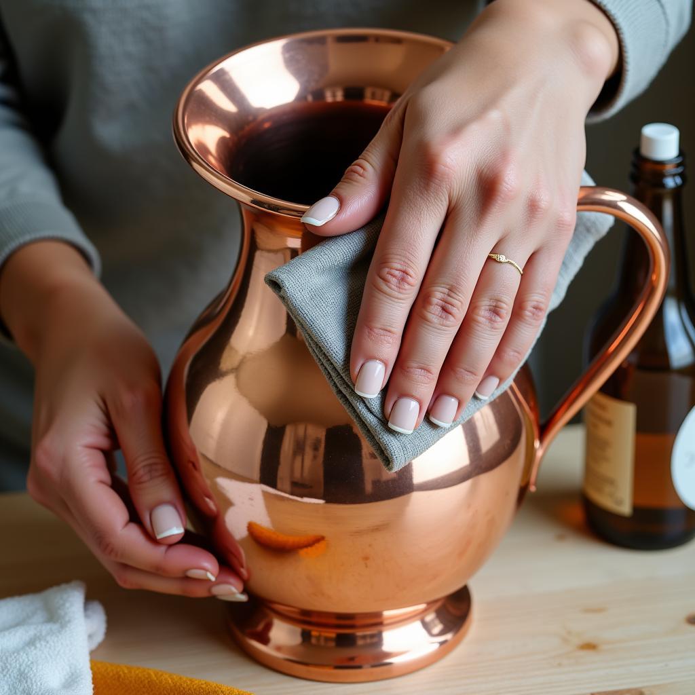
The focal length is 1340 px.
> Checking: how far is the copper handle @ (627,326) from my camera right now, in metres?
Close to 0.511 m.
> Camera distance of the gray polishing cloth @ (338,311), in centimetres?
It's roughly 44.2 cm from the lens.
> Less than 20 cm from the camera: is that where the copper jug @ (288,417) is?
Nope
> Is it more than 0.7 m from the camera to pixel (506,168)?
Nope
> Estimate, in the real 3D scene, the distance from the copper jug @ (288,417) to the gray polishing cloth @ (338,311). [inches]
Just about 1.8 in.
